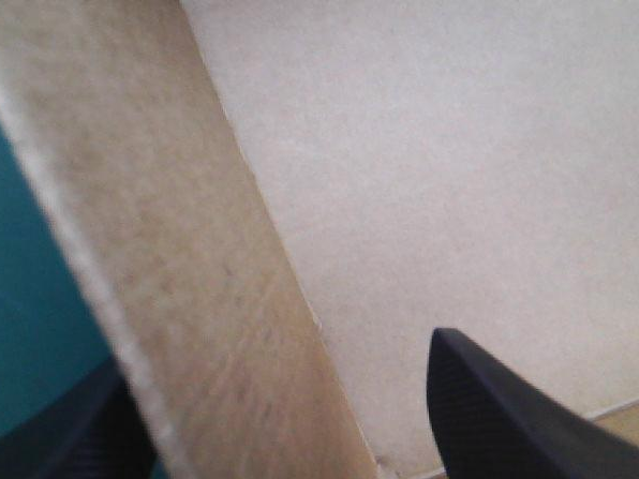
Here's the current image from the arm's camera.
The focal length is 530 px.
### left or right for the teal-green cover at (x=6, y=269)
Left

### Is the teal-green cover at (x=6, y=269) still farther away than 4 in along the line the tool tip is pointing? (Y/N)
N

